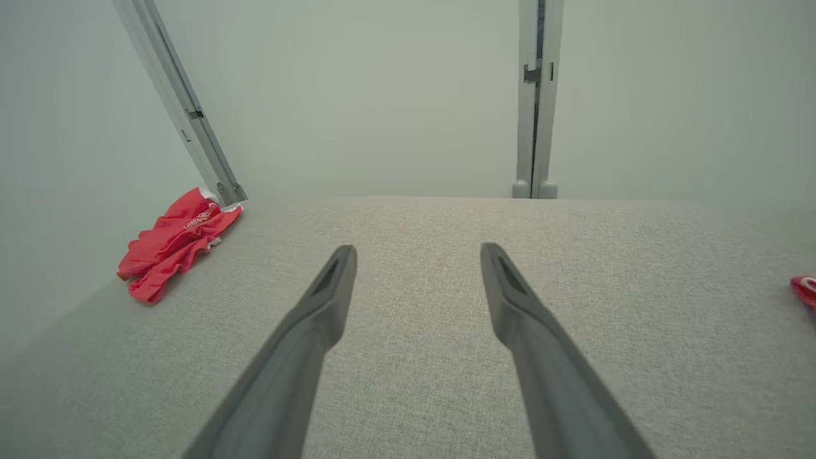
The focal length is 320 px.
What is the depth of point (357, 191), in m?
0.98
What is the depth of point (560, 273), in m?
0.31
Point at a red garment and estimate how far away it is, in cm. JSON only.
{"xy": [162, 252], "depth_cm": 43.0}
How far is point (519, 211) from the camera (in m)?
0.43
